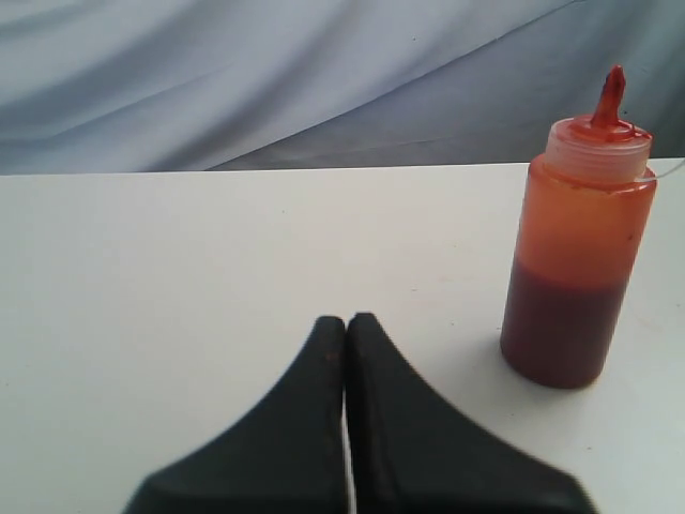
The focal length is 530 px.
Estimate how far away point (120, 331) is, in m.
0.427
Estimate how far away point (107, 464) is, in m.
0.323
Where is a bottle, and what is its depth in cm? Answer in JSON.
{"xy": [589, 192], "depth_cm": 29.3}
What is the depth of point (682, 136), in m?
1.210
